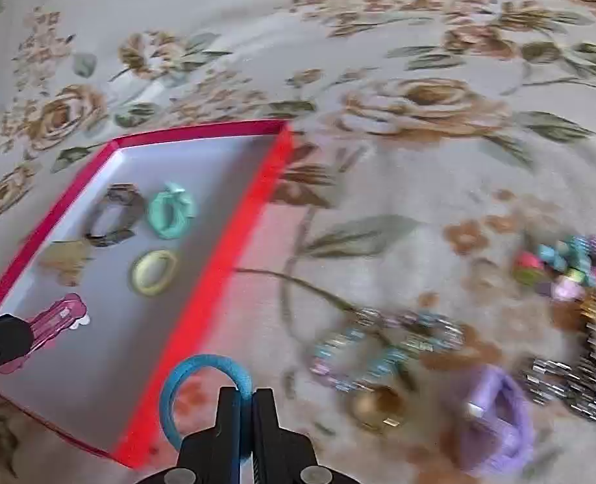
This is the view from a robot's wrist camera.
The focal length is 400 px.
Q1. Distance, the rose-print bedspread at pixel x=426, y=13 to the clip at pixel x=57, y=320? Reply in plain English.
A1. Measured point to point, the rose-print bedspread at pixel x=426, y=13 and the clip at pixel x=57, y=320 are 50.4 centimeters apart.

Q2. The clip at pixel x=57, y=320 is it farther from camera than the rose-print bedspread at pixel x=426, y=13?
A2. No

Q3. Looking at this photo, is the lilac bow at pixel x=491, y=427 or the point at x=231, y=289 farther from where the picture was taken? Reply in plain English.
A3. Comparing the point at x=231, y=289 and the lilac bow at pixel x=491, y=427, the more distant object is the point at x=231, y=289.

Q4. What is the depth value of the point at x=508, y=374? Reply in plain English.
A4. The z-distance from the camera to the point at x=508, y=374 is 16.5 centimeters.

